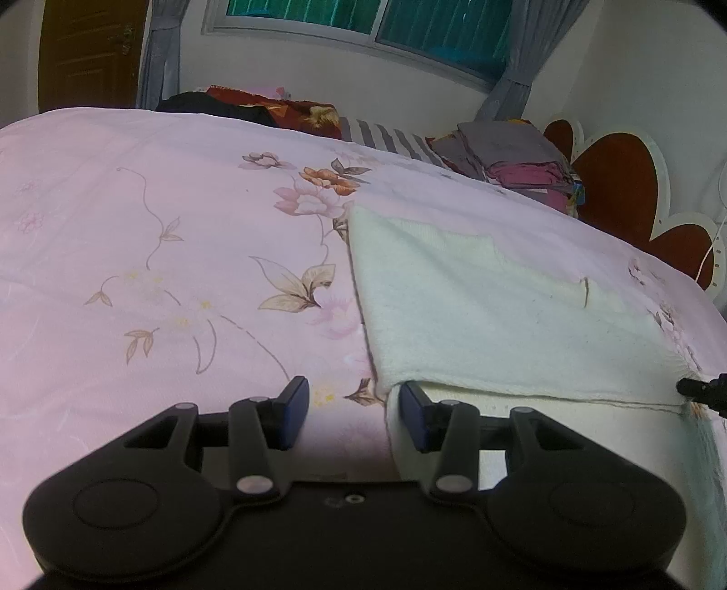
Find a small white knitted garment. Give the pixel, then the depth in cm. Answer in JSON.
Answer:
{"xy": [500, 317], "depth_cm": 22.0}

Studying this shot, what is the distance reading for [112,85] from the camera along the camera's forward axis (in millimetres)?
1123

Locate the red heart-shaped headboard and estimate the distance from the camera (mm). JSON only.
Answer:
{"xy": [623, 181], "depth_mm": 1064}

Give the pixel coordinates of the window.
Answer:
(363, 17)

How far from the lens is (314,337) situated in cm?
16.6

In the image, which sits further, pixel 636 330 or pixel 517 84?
pixel 517 84

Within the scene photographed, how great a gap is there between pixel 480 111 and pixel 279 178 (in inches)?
70.18

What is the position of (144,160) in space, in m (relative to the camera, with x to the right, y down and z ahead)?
(-0.193, -0.135, 0.241)

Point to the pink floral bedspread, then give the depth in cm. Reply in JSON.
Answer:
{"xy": [159, 226], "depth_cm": 18.9}

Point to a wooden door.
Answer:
(91, 49)

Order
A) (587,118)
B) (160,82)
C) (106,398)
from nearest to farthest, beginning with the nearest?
(106,398)
(160,82)
(587,118)

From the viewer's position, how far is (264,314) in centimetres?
16.7

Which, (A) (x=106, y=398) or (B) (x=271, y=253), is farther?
(B) (x=271, y=253)

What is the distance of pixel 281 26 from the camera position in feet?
3.920

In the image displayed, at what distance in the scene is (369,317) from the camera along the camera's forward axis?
185 mm

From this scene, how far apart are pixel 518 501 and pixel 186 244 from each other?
0.205m

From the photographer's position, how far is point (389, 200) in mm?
297

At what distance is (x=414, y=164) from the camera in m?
0.421

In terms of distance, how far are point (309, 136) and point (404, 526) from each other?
0.417 metres

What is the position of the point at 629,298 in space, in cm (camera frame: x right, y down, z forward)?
(37.7, -1.3, 35.1)

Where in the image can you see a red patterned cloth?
(272, 106)

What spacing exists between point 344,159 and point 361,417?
0.291 meters

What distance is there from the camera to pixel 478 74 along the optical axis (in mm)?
1439
